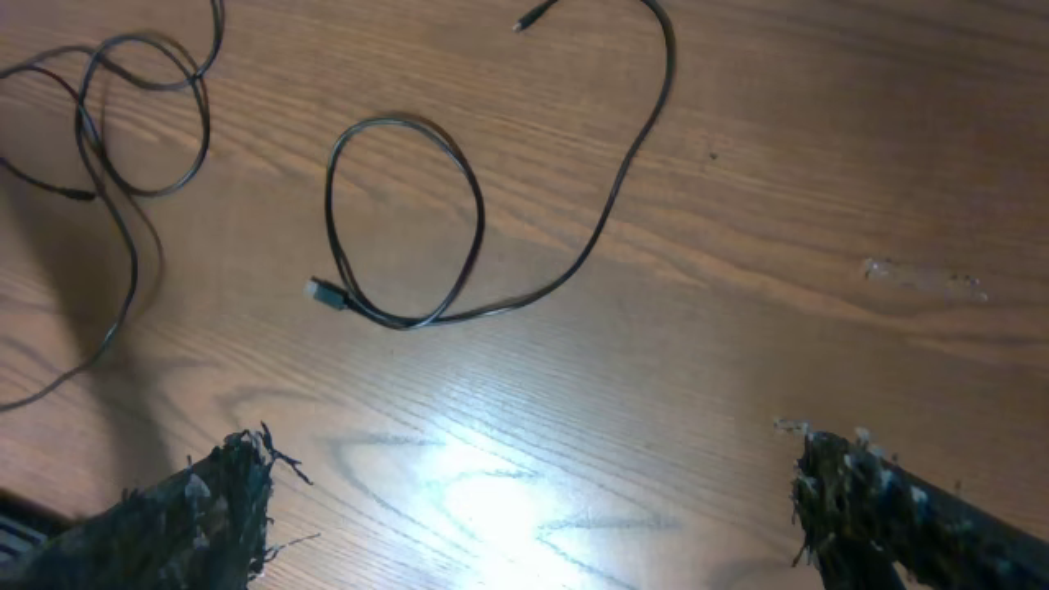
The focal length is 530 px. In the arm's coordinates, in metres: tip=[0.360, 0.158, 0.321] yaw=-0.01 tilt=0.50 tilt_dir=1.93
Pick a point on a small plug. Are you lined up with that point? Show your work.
Small plug: pixel (325, 292)
Where the gripper would land: (602, 354)
Offset right in the picture: about -0.236 m
Offset up in the picture: about 0.048 m
Picture right, in the arm's axes = (cos(yaw), sin(yaw)) = (cos(-0.01), sin(-0.01)) = (1.000, -0.010)
Picture up, in the arm's axes = (-sin(yaw), cos(yaw)) = (0.010, 1.000)
Move = offset right * picture right + offset up * picture up = -0.236 * (1.000, -0.010) + 0.048 * (0.010, 1.000) = (-0.236, 0.050) m
Target = tip + move = (0.360, 0.158) + (-0.236, 0.050) = (0.124, 0.208) m
Distance to move = sqrt((-0.236)^2 + 0.050^2) = 0.241 m
Lined up (within 0.02 m)? 0.241 >= 0.02, so no
